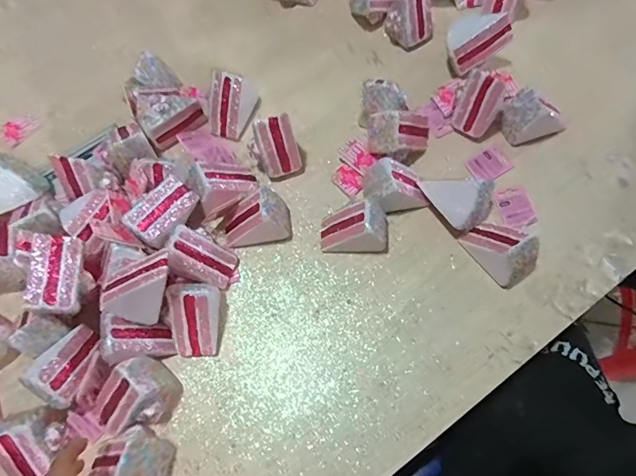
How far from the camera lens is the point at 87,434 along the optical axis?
0.50 metres

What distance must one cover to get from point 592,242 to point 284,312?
435 mm

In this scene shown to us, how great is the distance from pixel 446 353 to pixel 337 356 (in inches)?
5.40

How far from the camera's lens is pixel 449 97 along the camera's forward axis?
0.66m

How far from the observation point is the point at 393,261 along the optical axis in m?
0.57

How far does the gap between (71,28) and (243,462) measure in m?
0.75

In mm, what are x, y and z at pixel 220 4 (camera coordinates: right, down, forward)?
(-170, -408, 789)

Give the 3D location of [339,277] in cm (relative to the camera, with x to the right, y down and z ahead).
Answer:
(3.0, 5.6, 56.6)

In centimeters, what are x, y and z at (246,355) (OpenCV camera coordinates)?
(-9.1, 15.3, 53.3)

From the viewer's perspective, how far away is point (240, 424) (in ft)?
1.63

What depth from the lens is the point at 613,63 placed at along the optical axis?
697mm

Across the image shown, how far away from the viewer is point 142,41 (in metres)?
0.75

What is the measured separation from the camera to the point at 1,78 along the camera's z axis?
72.9 centimetres

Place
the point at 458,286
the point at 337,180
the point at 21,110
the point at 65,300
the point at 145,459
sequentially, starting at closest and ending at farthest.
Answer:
1. the point at 145,459
2. the point at 65,300
3. the point at 458,286
4. the point at 337,180
5. the point at 21,110

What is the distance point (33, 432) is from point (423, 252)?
1.676 feet

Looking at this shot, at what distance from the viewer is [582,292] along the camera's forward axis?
523 millimetres

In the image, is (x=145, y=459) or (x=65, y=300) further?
(x=65, y=300)

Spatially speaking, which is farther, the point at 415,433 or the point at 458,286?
the point at 458,286

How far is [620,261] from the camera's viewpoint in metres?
0.54

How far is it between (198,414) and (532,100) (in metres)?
0.61

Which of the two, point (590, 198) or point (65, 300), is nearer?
point (65, 300)

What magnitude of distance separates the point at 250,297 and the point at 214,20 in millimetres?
525

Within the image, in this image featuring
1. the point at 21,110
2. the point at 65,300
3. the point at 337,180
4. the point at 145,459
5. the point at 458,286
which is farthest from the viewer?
the point at 21,110
